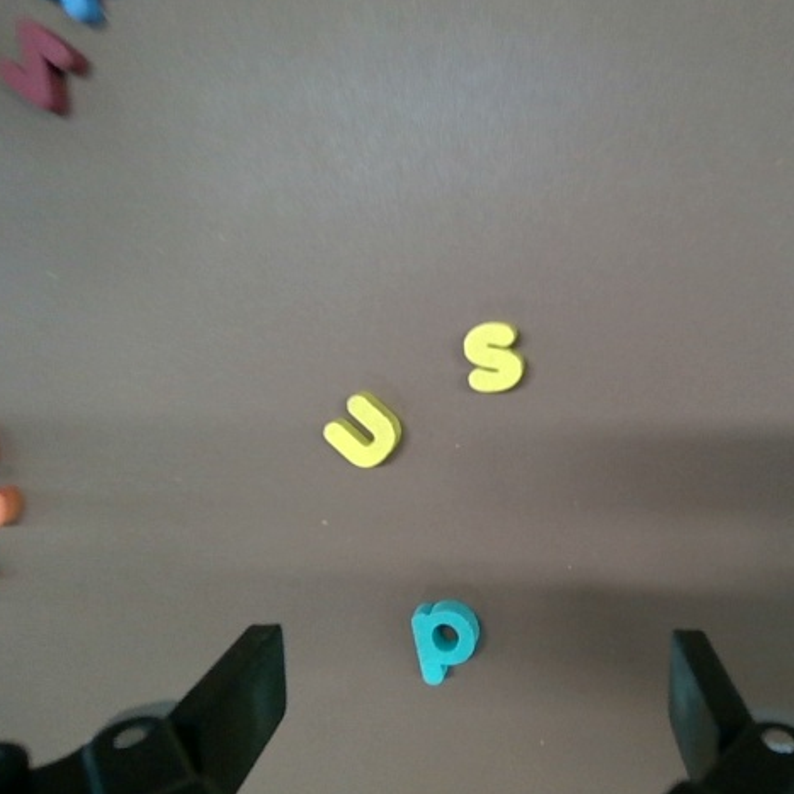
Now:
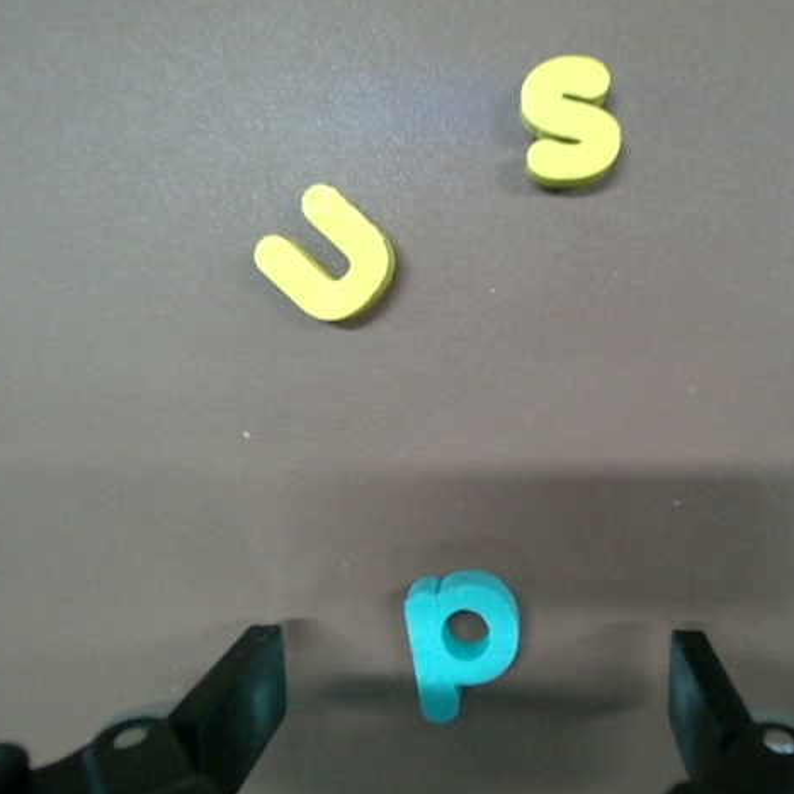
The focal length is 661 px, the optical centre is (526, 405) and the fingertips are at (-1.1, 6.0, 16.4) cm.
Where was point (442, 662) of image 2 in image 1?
[433, 652]
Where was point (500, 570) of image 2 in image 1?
[467, 600]
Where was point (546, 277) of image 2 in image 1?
[488, 439]
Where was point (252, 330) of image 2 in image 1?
[323, 470]
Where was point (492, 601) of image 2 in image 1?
[459, 620]
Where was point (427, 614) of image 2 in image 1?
[423, 626]
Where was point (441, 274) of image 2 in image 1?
[428, 439]
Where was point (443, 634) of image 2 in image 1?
[433, 637]
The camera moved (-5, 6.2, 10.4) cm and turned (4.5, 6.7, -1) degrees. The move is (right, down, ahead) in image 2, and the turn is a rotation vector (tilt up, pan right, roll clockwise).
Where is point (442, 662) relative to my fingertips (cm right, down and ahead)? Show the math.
Match in image 1: (433, 652)
Lens distortion: small
With the camera's turn undone = (433, 652) rotated by (-4.5, -6.7, 1) degrees = (343, 718)
Disparity in x = 343 - 442 = -99 px
Pixels from centre = 343 - 526 = -183 px
Depth = (focal length × move right - pixels from centre × move ahead) / disparity = (661 × (-5) - (-183) × 10.4) / (-99) = (-3305 - (-1903.2)) / (-99) = -1401.8 / (-99) = 14.2 cm
Right of the camera = (x - centre x) × depth / focal length = (442 - 526) × 14.2 / 661 = -1.8 cm
Down from the camera = (y - centre y) × depth / focal length = (662 - 405) × 14.2 / 661 = 5.5 cm
From the fingertips = (right, down, depth) - fingertips = (-1.8, 5.5, 14.2) - (-1.1, 6.0, 16.4) = (-0.7, -0.5, -2.2) cm
Between the fingers? yes
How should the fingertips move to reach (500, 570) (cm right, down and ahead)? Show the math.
Match in image 1: (467, 600)
Lens distortion: small
With the camera's turn undone = (467, 600) rotated by (-4.5, -6.7, 1) degrees = (381, 660)
Disparity in x = 381 - 500 = -119 px
Pixels from centre = 381 - 526 = -145 px
Depth = (focal length × move right - pixels from centre × move ahead) / disparity = (661 × (-5) - (-145) × 10.4) / (-119) = (-3305 - (-1508)) / (-119) = -1797 / (-119) = 15.1 cm
Right of the camera = (x - centre x) × depth / focal length = (500 - 526) × 15.1 / 661 = -0.6 cm
Down from the camera = (y - centre y) × depth / focal length = (570 - 405) × 15.1 / 661 = 3.8 cm
From the fingertips = (right, down, depth) - fingertips = (-0.6, 3.8, 15.1) - (-1.1, 6.0, 16.4) = (0.5, -2.2, -1.3) cm
Between the fingers? no
